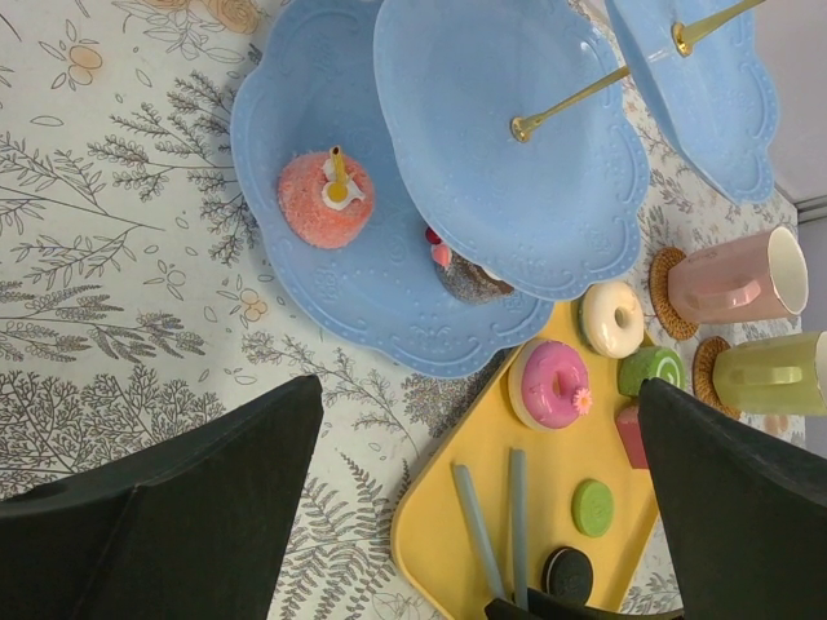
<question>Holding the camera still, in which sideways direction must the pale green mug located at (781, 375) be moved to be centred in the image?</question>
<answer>left</answer>
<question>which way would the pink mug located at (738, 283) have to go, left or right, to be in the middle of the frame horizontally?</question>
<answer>left</answer>
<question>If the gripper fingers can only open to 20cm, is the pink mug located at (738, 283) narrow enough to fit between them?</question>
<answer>Yes.</answer>
